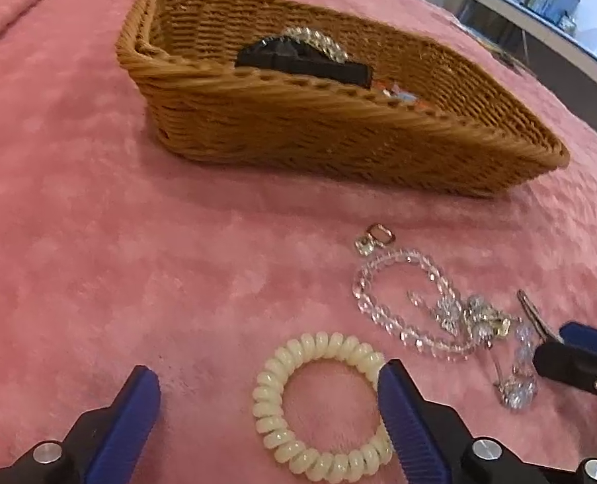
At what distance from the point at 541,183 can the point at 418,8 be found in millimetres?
892

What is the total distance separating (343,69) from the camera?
18.2 cm

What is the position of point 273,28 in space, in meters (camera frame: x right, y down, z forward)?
(-0.017, -0.169, 0.290)

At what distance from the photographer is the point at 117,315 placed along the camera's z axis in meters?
0.13

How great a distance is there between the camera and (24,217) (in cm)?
14.1

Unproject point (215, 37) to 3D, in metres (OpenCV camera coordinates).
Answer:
(-0.061, -0.159, 0.281)

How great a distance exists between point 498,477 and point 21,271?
0.519 feet

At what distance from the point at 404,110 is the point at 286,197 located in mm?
70

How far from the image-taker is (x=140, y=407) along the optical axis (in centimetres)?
9.3

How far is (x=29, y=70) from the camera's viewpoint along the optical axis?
0.724 ft

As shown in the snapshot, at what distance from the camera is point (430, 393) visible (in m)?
0.14

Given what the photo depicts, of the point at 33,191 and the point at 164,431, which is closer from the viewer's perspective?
the point at 164,431

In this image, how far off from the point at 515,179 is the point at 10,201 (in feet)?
0.95

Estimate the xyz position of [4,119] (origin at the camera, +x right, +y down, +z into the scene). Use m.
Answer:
(-0.163, -0.073, 0.178)

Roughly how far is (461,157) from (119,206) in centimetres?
18.3

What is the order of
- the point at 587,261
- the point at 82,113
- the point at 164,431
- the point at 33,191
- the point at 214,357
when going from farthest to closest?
the point at 587,261, the point at 82,113, the point at 33,191, the point at 214,357, the point at 164,431

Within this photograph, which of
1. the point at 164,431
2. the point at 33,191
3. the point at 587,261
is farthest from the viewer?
the point at 587,261

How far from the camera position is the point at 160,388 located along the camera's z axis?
0.12 metres

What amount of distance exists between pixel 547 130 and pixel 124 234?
11.26 inches

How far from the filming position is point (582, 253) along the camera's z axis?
27.1 cm

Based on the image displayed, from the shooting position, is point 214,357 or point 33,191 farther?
point 33,191

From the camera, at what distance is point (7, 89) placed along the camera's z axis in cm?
19.9

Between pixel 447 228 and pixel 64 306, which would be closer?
pixel 64 306
